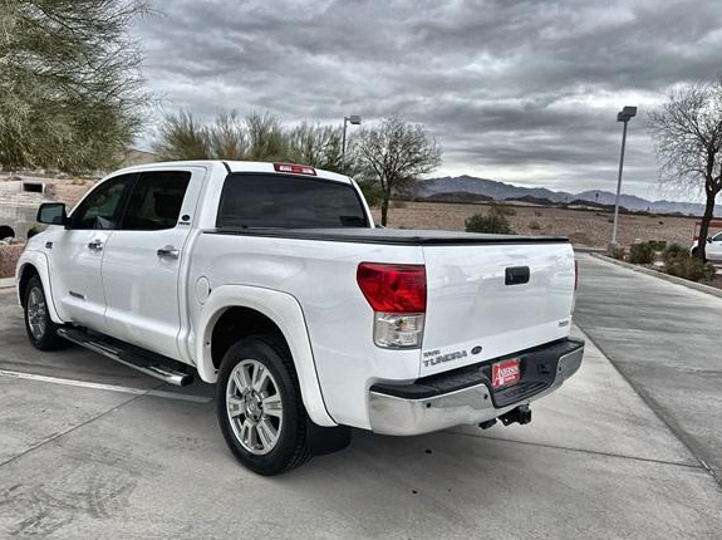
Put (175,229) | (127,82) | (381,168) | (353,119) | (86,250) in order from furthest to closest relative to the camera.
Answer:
(381,168), (353,119), (127,82), (86,250), (175,229)

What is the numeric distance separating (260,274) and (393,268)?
2.94 feet

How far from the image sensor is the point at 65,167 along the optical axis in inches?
502

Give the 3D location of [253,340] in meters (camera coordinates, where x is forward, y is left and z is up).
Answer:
(3.36, 0.64, -0.42)

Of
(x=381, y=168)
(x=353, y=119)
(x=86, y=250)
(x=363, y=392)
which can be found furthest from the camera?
(x=381, y=168)

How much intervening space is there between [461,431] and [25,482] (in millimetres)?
2883

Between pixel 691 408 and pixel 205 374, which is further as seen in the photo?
pixel 691 408

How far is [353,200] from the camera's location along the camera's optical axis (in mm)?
4978

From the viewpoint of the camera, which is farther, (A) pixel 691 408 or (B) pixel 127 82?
(B) pixel 127 82

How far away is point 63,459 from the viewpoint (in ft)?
11.5

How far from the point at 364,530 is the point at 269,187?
2551mm

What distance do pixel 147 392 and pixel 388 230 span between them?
8.12ft

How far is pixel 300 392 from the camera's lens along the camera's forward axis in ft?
10.2

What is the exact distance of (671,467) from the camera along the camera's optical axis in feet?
12.6

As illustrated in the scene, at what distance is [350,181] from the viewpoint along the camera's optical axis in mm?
5082

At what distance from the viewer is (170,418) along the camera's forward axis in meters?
4.27

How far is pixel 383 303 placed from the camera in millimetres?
2662

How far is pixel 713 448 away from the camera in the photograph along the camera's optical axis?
13.8 ft

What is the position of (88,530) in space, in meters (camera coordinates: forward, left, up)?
(2.76, 1.34, -1.28)

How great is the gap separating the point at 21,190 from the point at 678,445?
47.7 metres

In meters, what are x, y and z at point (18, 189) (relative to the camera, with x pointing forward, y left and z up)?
(42.94, 26.01, 6.15)

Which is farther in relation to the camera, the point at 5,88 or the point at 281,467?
the point at 5,88

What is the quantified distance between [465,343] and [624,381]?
3747 millimetres
